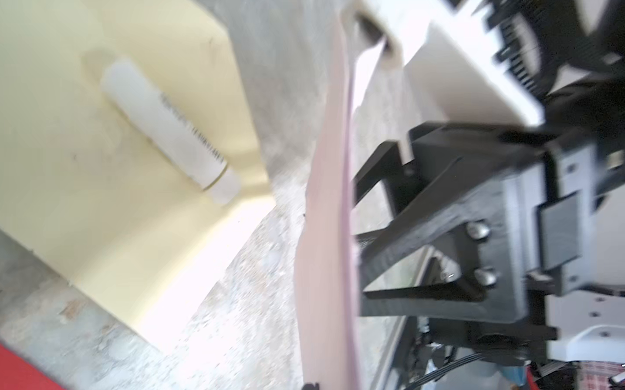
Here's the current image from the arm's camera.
Looking at this photo, is the surface at (142, 285) farther from the camera than the surface at (63, 291)? Answer yes or no.
Yes
Would you say the surface at (48, 213) sits under 3 inches away from the camera? Answer yes or no.
No
Check whether the distance from the camera to the surface at (24, 275) exceeds 2.3 inches. Answer yes or no.
Yes
